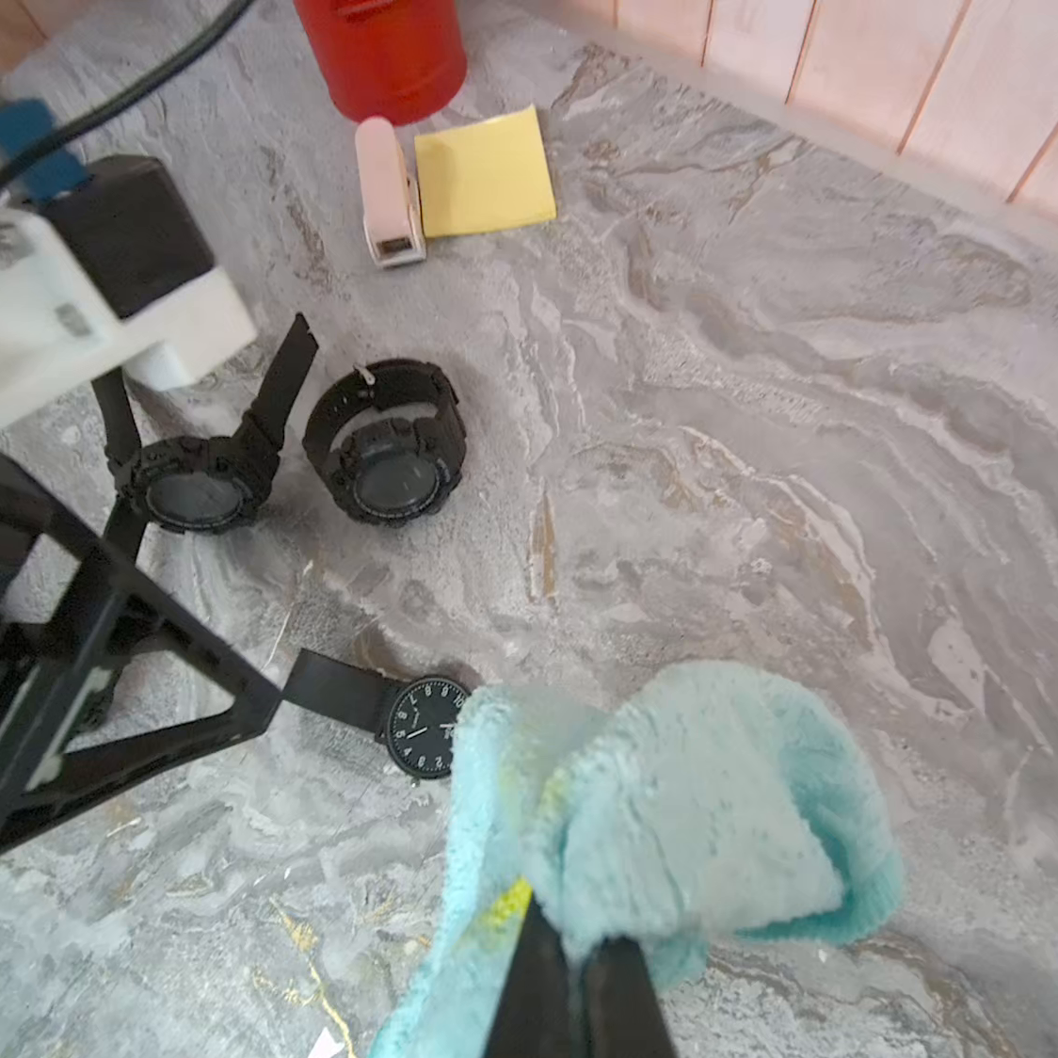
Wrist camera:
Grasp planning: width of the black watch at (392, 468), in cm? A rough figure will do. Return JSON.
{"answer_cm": 6}

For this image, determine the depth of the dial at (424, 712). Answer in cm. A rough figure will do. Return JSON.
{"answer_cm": 27}

